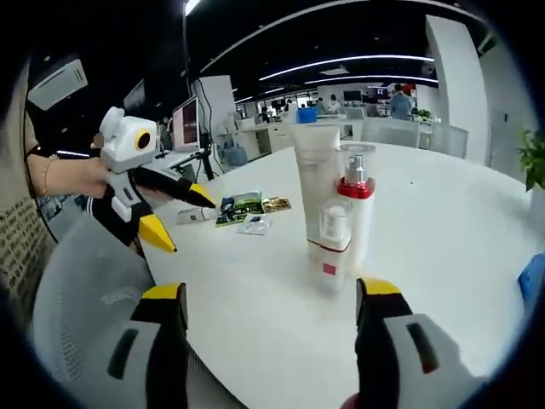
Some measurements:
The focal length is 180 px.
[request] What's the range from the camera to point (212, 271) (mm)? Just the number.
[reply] 271
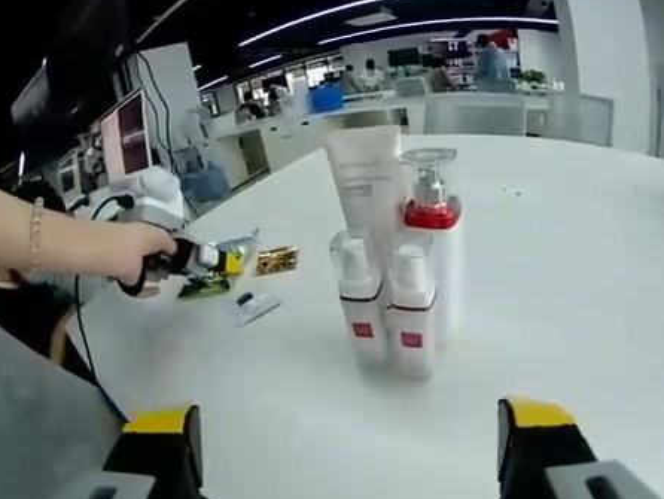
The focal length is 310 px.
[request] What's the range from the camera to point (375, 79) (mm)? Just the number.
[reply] 4620
